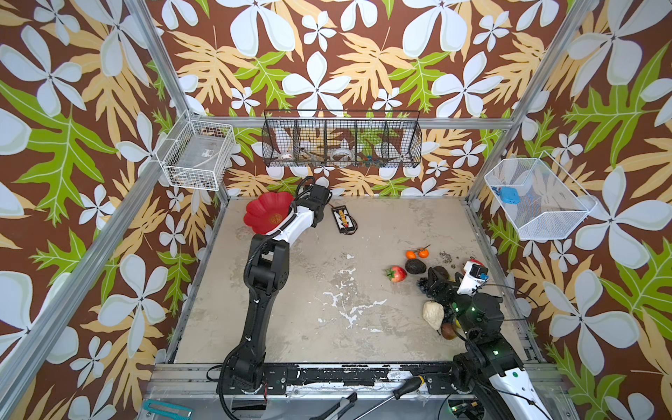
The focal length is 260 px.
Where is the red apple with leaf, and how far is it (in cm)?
(396, 274), 93.0 cm
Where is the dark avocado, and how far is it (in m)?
(414, 266), 0.943 m
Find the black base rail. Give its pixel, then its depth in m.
(386, 379), 0.764 m
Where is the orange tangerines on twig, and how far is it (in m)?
(423, 252), 1.011 m
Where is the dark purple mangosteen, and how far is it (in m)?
(441, 271), 0.934 m
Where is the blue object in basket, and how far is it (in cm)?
(509, 195), 87.2 cm
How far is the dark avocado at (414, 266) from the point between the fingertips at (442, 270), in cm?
16.5
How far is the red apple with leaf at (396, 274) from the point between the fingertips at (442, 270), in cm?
18.7
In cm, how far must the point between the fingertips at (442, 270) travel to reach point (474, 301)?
20.4
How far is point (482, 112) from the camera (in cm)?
93.6
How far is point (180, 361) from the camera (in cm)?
79.4
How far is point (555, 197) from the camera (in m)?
0.778
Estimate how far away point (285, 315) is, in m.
0.901
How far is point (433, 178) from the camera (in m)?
1.178
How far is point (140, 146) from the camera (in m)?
0.717
